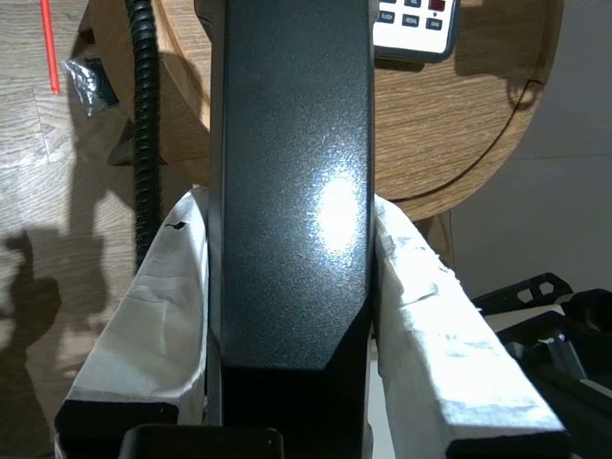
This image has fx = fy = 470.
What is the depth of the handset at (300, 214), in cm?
9.8
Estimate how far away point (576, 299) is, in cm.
63.8
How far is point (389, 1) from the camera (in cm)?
33.6
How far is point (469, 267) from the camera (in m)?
1.16
